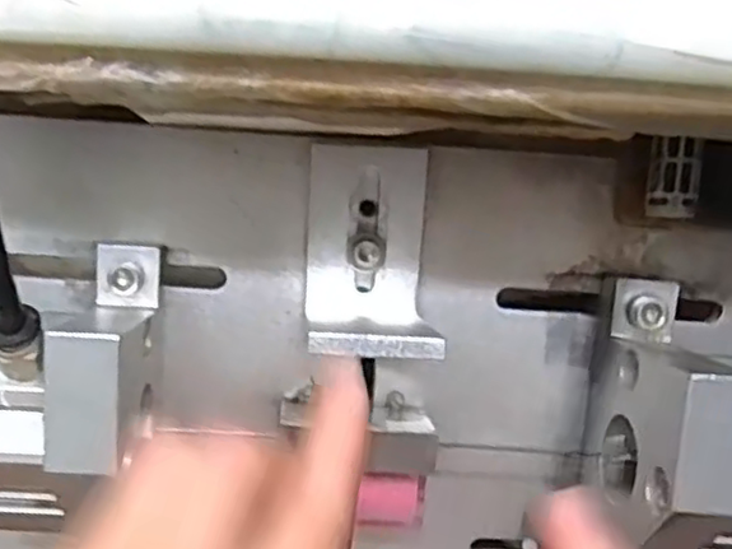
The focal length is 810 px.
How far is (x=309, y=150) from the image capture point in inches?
10.41

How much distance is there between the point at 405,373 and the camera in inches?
11.03

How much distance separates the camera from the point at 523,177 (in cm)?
27.4

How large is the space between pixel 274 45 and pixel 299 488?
10.1cm

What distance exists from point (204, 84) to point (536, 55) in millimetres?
74

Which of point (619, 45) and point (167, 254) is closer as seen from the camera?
point (619, 45)

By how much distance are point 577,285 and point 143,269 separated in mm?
144

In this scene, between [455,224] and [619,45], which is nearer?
[619,45]

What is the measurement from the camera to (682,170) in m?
0.26

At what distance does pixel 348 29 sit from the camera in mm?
180

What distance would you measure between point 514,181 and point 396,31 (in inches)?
4.14

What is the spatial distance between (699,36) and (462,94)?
0.05 meters

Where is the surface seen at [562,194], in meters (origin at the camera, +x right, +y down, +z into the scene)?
(0.064, -0.026, 0.276)

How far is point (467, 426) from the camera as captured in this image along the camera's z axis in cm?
27.9

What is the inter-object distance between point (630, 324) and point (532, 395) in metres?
0.04

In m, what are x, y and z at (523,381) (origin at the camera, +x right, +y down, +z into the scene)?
(0.053, 0.037, 0.280)

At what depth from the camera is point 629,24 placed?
182 mm

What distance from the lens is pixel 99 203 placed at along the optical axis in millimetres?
266

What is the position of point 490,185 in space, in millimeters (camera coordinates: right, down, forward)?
(40, -29, 273)

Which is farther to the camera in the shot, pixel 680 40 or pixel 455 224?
pixel 455 224

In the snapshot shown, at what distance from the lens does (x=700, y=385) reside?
0.706 feet
